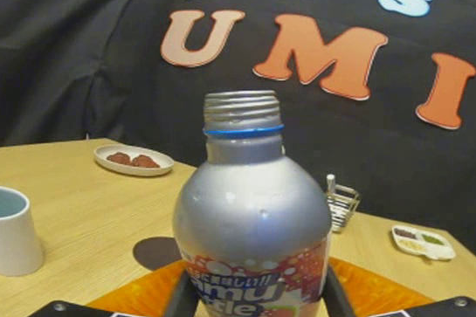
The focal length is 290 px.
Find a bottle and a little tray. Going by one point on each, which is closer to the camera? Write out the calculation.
Bottle: at (251, 229), depth ≈ 9.2 cm
Little tray: at (422, 243), depth ≈ 60.5 cm
Compare the depths: 9.2 < 60.5
Answer: bottle
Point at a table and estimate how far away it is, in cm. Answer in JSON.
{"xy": [77, 212], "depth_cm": 40.1}
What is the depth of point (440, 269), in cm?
49.6
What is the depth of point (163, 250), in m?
0.383
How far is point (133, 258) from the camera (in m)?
0.340
